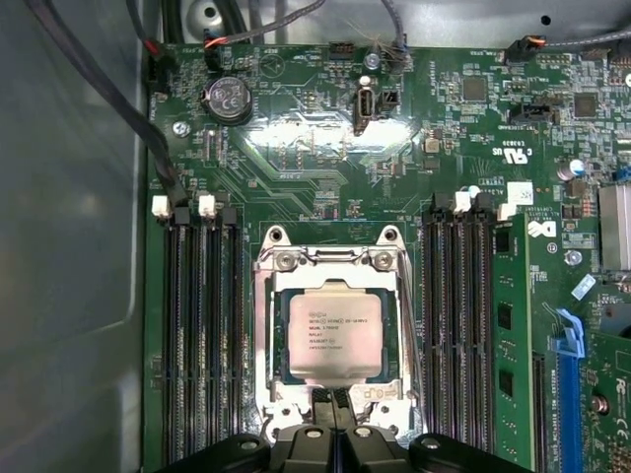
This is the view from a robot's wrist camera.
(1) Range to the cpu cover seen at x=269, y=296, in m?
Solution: The z-distance from the camera to the cpu cover seen at x=269, y=296 is 0.185 m.
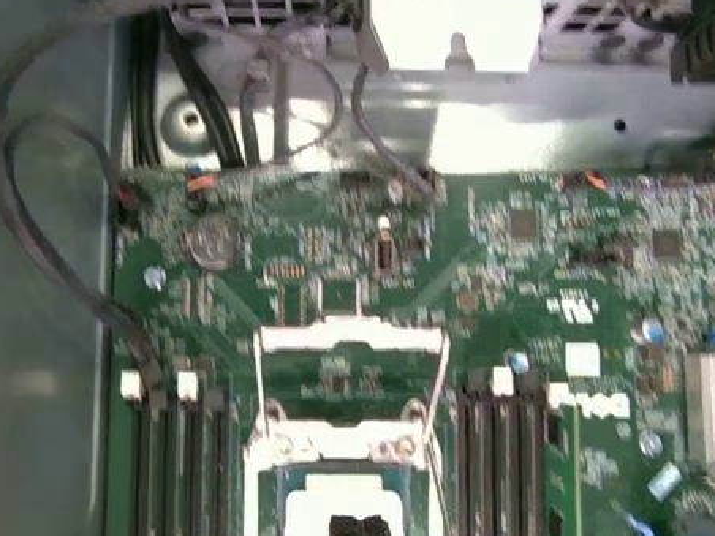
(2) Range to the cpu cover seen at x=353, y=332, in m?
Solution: The z-distance from the camera to the cpu cover seen at x=353, y=332 is 0.244 m.
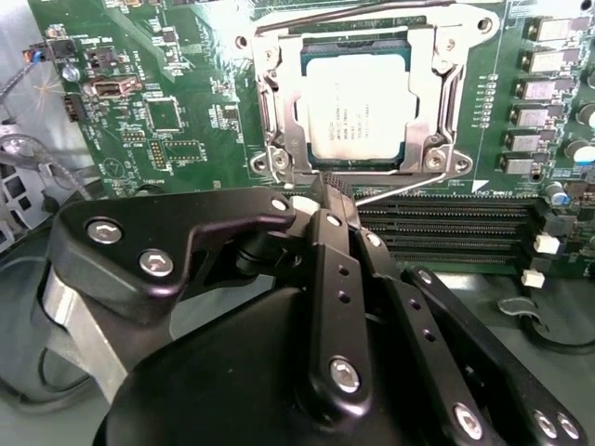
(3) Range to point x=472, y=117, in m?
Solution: The z-distance from the camera to point x=472, y=117 is 0.152 m.
